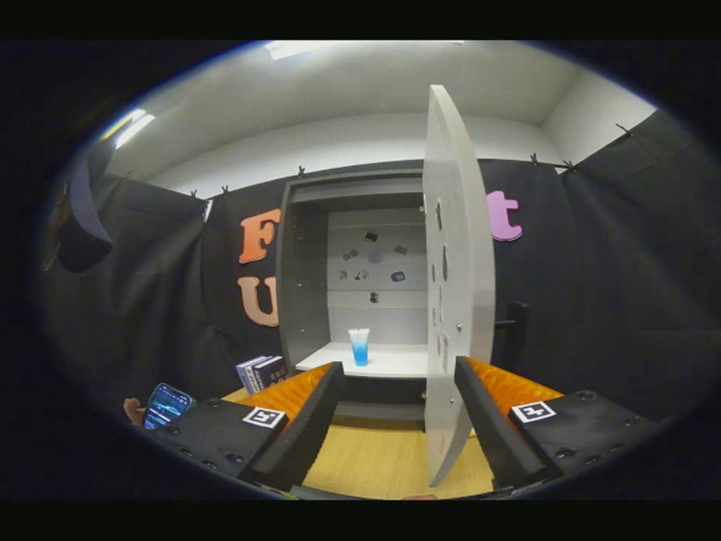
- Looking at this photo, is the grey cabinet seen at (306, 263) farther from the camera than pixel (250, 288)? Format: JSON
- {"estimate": false}
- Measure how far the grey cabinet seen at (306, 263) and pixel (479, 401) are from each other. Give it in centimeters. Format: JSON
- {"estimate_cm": 69.9}
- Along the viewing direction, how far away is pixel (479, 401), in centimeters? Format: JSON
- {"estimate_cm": 9.0}
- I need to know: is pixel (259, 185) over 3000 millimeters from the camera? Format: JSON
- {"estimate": false}
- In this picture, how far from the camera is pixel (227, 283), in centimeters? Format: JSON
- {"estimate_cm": 121.3}
